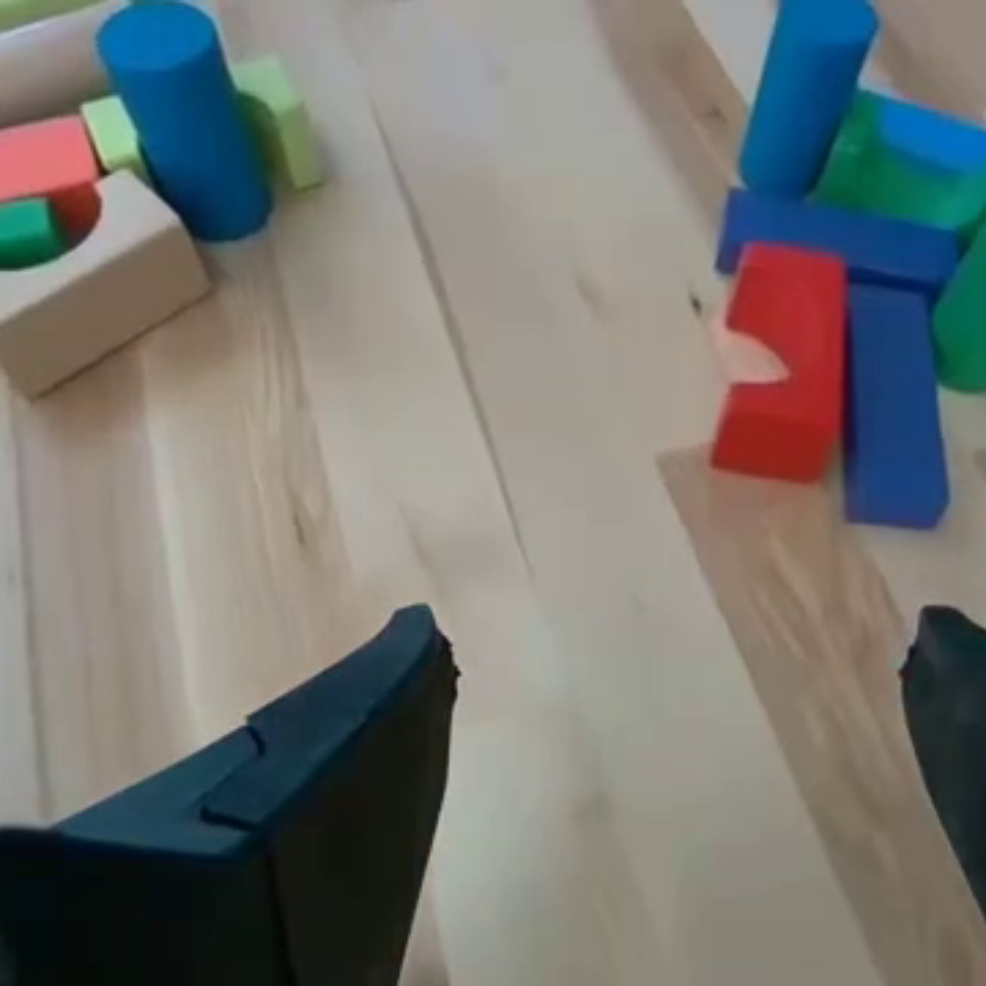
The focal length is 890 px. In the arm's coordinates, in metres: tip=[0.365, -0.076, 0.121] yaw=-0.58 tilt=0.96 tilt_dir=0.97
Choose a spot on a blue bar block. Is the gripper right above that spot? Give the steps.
Blue bar block: at (162, 56)
Where the gripper would land: (630, 863)
Error right in the picture ≈ -0.122 m
Error up in the picture ≈ 0.178 m
Picture right, in the arm's axes = (cos(yaw), sin(yaw)) = (cos(-0.58), sin(-0.58)) = (0.836, -0.548)
Picture up, in the arm's axes = (-sin(yaw), cos(yaw)) = (0.548, 0.836)
Move = error right × picture right + error up × picture up = -0.122 × (0.836, -0.548) + 0.178 × (0.548, 0.836) = (-0.004, 0.216) m
New position = tip + move = (0.365, -0.076) + (-0.004, 0.216) = (0.361, 0.140) m
Length of the move = √((-0.004)² + 0.216²) = 0.216 m
Lined up (within 0.02 m)? 0.216 ≥ 0.02, so no
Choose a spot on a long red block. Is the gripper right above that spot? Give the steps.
Long red block: at (779, 434)
Where the gripper would land: (630, 863)
Error right in the picture ≈ 0.040 m
Error up in the picture ≈ 0.101 m
Picture right, in the arm's axes = (cos(yaw), sin(yaw)) = (cos(-0.58), sin(-0.58)) = (0.836, -0.548)
Picture up, in the arm's axes = (-sin(yaw), cos(yaw)) = (0.548, 0.836)
Move = error right × picture right + error up × picture up = 0.040 × (0.836, -0.548) + 0.101 × (0.548, 0.836) = (0.089, 0.063) m
New position = tip + move = (0.365, -0.076) + (0.089, 0.063) = (0.454, -0.013) m
Length of the move = √(0.089² + 0.063²) = 0.109 m
Lined up (within 0.02 m)? 0.109 ≥ 0.02, so no
